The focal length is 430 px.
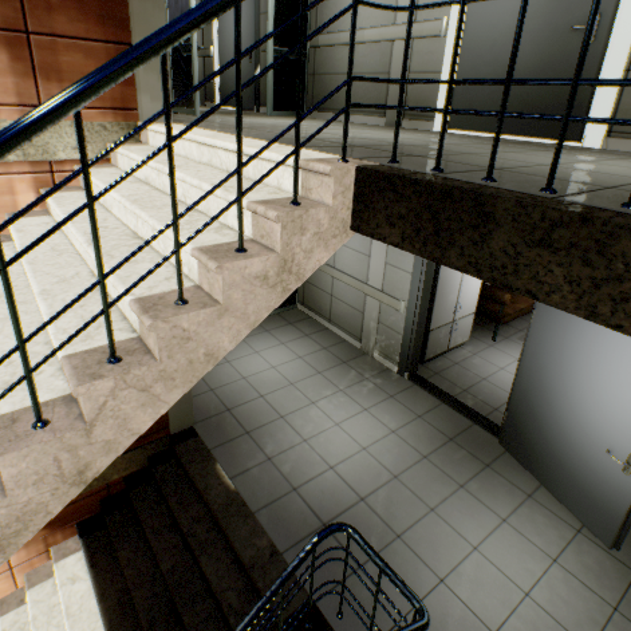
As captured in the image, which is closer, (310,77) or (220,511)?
(220,511)

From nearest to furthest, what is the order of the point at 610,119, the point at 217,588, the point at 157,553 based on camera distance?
1. the point at 610,119
2. the point at 217,588
3. the point at 157,553

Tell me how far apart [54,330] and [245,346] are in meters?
5.27

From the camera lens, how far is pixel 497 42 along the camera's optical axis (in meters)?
4.15

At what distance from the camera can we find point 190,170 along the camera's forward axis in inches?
99.7

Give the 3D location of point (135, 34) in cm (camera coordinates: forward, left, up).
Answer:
(334, 147, 232)

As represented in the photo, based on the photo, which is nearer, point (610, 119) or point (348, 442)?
point (610, 119)

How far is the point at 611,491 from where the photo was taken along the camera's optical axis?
4.08 m

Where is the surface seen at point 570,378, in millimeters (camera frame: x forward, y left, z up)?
(4288, -2516, -604)

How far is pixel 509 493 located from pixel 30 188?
544cm

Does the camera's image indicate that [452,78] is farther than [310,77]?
No

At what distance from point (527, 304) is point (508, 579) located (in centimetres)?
507

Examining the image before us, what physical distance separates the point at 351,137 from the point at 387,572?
3.15 metres

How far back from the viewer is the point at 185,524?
4.45 metres

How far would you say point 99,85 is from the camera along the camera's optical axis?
1234 millimetres

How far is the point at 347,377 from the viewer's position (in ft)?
21.3

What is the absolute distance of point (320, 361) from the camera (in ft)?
22.4

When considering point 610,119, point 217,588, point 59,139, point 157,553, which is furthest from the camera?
point 157,553

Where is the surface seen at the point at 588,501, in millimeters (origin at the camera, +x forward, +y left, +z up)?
(4330, -2661, -1788)

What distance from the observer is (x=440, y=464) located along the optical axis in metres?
5.07

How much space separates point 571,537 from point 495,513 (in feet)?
2.28

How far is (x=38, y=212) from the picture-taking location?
11.3ft

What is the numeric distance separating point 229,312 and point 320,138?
190 centimetres
